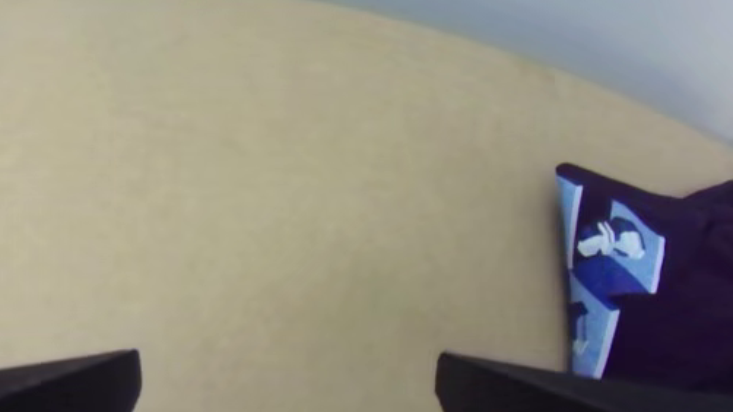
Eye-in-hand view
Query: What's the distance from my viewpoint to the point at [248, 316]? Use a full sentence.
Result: Looking through the camera, the point at [248, 316] is about 25.2 centimeters away.
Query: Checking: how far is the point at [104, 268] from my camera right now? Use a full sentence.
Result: From the viewpoint of this photo, the point at [104, 268] is 23.9 centimeters away.
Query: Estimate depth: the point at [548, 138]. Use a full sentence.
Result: The distance between the lens and the point at [548, 138] is 38.3 centimeters.
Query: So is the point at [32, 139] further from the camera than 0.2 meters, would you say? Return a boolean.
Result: true
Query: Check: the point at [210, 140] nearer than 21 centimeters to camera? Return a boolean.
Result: false
